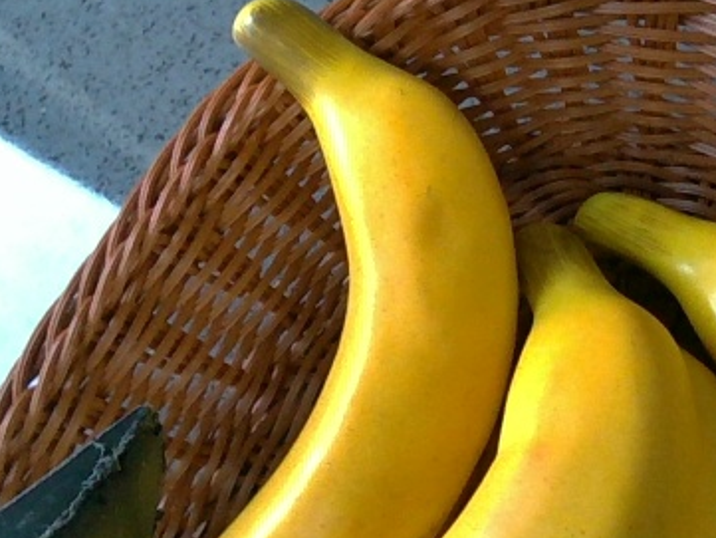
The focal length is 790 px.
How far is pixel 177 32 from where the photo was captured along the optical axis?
11.98 inches

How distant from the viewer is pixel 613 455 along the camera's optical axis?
0.132 meters

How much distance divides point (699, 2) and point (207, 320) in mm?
147

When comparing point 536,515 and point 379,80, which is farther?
point 379,80

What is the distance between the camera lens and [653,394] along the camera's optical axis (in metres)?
0.139

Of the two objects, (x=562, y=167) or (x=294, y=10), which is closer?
(x=294, y=10)

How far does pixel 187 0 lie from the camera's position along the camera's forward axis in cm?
30.7

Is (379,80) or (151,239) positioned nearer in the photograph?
(379,80)

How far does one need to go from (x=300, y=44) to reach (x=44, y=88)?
17.8 cm

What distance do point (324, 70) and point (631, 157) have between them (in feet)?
0.308

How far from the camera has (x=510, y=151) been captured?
22.0cm

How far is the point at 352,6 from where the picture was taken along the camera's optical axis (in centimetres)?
19.7

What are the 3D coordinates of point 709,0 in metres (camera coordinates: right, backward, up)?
(0.081, -0.174, 0.062)

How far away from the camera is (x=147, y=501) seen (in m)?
0.096

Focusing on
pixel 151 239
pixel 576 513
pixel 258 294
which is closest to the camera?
pixel 576 513

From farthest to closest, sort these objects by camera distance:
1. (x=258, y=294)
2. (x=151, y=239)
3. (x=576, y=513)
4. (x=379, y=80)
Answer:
(x=258, y=294), (x=151, y=239), (x=379, y=80), (x=576, y=513)

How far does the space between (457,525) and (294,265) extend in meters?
0.102

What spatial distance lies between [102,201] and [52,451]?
11.5 centimetres

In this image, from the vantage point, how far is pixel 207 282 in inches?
8.41

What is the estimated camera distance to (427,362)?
16.4cm

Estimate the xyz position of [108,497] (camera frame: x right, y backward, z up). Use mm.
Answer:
(-26, -85, -24)

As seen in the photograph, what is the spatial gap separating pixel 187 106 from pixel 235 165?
0.098 m

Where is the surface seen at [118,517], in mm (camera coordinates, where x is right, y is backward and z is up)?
(-26, -88, -27)
